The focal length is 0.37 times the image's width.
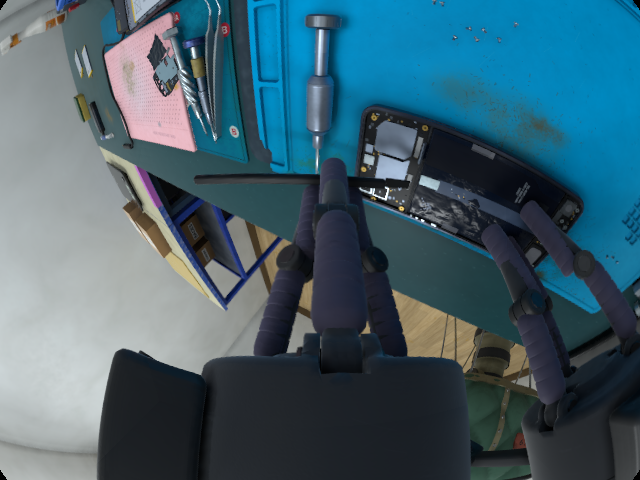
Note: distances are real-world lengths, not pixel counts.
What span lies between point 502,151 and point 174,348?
6.799 feet

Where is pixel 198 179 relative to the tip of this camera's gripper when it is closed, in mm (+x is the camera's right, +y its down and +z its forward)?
(-84, -15, 5)

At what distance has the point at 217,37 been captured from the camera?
0.412ft

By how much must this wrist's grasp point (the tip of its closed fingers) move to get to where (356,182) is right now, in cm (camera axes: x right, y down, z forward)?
(1.3, -0.9, 0.2)

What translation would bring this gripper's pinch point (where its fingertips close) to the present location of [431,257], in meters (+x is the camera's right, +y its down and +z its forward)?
(0.090, 0.039, 0.063)

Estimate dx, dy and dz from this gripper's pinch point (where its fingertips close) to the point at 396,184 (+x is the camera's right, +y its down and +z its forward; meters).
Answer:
(0.038, -0.009, 0.004)

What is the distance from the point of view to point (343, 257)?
0.202ft

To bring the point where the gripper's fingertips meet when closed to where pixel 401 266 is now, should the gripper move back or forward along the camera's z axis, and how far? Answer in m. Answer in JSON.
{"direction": "forward", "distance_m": 0.091}

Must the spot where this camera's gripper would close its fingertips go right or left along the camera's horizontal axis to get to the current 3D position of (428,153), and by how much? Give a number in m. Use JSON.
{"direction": "right", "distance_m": 0.057}

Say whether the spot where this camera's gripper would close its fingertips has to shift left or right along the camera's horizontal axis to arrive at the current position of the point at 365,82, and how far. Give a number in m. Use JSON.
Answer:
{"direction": "right", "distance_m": 0.020}

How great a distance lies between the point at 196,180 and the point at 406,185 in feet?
0.43

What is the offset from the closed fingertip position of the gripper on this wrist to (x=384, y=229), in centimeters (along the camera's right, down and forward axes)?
(4.9, 1.5, 7.1)

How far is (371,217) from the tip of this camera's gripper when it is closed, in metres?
0.08

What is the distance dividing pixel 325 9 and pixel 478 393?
0.61 meters

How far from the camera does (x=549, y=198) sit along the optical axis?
0.09 metres

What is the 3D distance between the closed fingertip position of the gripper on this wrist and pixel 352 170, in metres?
0.05

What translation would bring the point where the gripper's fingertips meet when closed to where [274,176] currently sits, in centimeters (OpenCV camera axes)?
(-3.3, -1.3, 0.3)

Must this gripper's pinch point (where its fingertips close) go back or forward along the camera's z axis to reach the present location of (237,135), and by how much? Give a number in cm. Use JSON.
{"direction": "forward", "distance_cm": 7.7}

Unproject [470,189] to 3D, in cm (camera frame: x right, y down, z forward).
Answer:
(9.2, -3.1, 12.3)

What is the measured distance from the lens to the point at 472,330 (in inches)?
55.21
